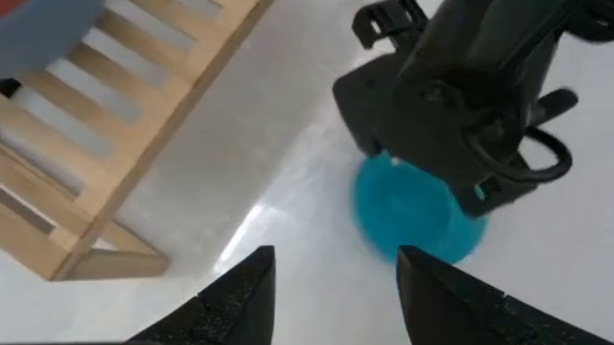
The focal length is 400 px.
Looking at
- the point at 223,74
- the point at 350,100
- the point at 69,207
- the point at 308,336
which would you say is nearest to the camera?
the point at 69,207

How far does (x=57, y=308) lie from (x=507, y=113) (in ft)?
1.423

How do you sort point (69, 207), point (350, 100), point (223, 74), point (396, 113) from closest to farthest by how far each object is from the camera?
point (396, 113) → point (69, 207) → point (350, 100) → point (223, 74)

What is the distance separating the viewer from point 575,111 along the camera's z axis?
437mm

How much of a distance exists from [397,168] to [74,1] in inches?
12.19

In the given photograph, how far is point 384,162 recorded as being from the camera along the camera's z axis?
1.360 ft

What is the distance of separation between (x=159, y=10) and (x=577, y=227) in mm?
432

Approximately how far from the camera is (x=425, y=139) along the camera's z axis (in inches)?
7.95

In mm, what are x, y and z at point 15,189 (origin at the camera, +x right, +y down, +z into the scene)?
(-178, 10, 239)

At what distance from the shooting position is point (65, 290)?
394mm

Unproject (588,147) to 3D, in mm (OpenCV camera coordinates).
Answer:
(299, -27, 427)

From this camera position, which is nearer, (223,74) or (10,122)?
(10,122)

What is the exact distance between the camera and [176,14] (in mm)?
268

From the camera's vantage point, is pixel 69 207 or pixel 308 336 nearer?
pixel 69 207

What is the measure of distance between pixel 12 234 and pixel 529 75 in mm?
289

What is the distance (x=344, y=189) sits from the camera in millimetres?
419

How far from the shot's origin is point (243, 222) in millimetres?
413

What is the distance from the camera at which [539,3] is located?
16.9 centimetres

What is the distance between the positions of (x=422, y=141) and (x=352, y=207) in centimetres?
21.7

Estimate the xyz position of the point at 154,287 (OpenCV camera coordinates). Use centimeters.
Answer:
(-15.5, 11.7, 39.7)

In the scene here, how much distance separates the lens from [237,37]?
10.52 inches

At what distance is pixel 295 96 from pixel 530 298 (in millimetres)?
319
